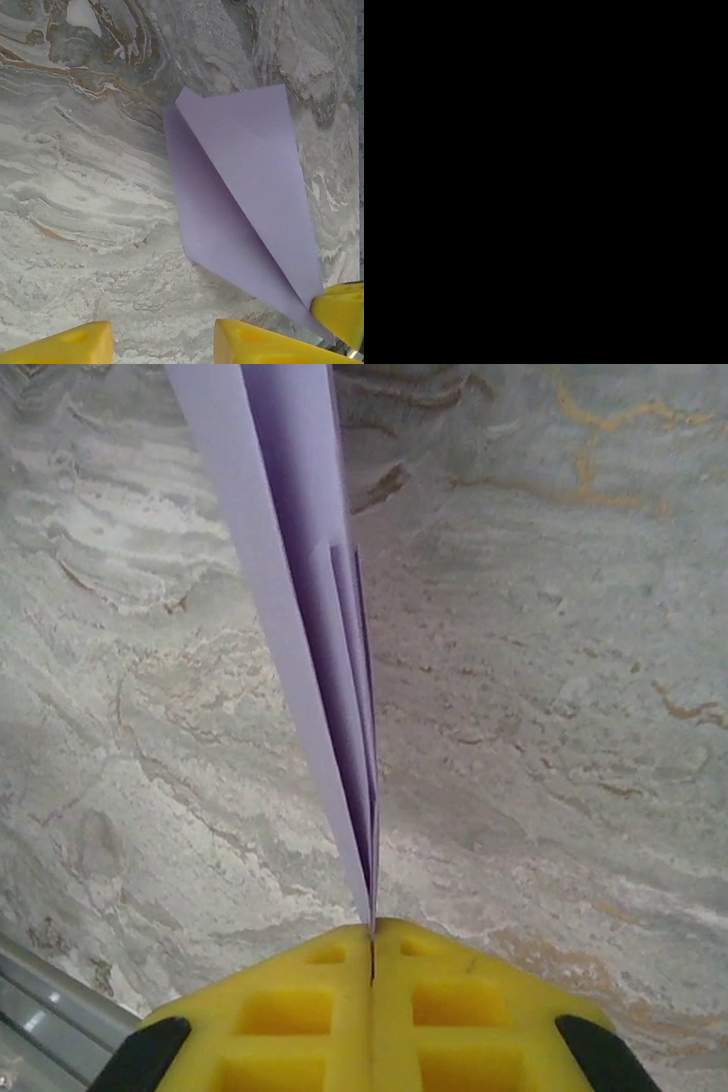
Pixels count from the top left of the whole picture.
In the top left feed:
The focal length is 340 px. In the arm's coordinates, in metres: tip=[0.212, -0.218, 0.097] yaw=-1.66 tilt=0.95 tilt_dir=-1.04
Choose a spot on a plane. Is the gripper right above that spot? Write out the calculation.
Plane: pixel (249, 201)
Where the gripper would land: (16, 295)
Error right in the picture ≈ 0.138 m
Error up in the picture ≈ 0.048 m
Picture right, in the arm's axes = (cos(yaw), sin(yaw)) = (cos(-1.66), sin(-1.66)) = (-0.089, -0.996)
Picture up, in the arm's axes = (-sin(yaw), cos(yaw)) = (0.996, -0.089)
Move = error right · picture right + error up · picture up = 0.138 · (-0.089, -0.996) + 0.048 · (0.996, -0.089) = (0.036, -0.142) m
Goal = tip + move = (0.212, -0.218) + (0.036, -0.142) = (0.248, -0.360) m
Length of the move = √(0.036² + (-0.142)²) = 0.146 m
Lined up (within 0.02 m)? 0.146 ≥ 0.02, so no
